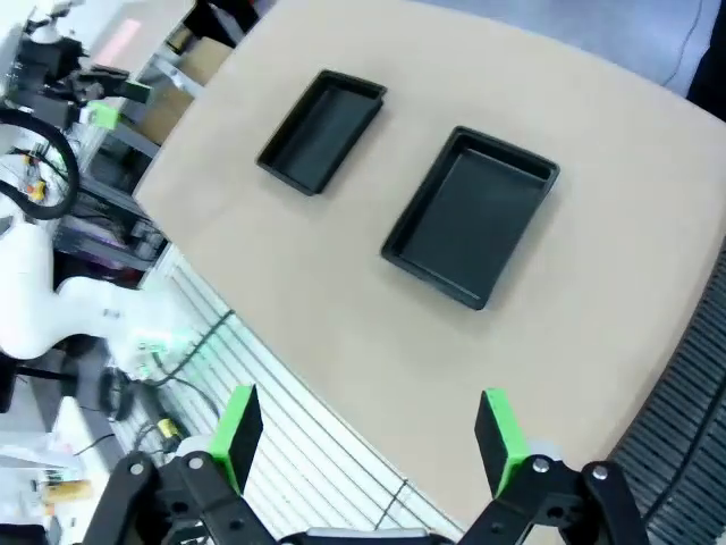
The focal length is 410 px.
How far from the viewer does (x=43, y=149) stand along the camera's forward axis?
4.084 ft

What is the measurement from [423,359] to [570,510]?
37.2 cm

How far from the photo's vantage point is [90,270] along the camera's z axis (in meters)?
2.018

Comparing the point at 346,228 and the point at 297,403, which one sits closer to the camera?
the point at 346,228

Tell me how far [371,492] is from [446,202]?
43.6 cm

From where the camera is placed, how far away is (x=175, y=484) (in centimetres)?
8.5

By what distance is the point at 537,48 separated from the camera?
479mm

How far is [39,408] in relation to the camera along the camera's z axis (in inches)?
85.44

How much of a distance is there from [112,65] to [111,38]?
397mm

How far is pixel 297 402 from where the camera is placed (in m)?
0.657

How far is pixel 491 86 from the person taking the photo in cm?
49.5

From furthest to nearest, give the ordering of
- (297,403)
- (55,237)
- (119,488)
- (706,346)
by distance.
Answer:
(55,237) → (297,403) → (706,346) → (119,488)

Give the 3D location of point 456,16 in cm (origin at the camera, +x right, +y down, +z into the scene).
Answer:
(15.0, -42.9, 54.7)

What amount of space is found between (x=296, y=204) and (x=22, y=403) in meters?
2.900

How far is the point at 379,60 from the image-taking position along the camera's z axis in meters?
0.585

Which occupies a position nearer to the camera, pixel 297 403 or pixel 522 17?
pixel 297 403

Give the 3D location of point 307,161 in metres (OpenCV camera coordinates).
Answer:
(-0.084, -0.181, 0.588)

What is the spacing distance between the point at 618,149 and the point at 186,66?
2.035 metres

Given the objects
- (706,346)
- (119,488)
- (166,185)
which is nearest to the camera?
(119,488)

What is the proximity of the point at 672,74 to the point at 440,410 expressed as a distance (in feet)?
5.906

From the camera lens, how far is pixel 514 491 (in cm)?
8.4

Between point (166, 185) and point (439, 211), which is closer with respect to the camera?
point (439, 211)

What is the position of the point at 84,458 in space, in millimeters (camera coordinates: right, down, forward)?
(-736, 462, 820)
